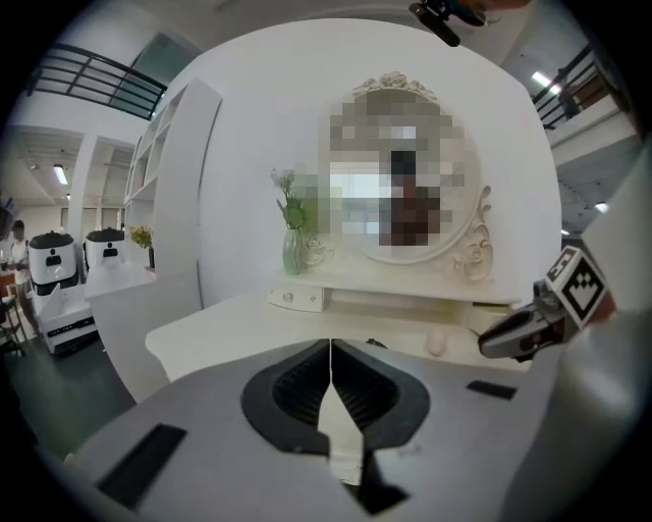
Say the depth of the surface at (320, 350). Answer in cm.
about 8.9 cm

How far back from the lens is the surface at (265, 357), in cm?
about 7.4 cm

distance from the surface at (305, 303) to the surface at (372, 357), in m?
about 0.331 m

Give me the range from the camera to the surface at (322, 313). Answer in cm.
about 39.1 cm

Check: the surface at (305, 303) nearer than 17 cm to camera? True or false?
false

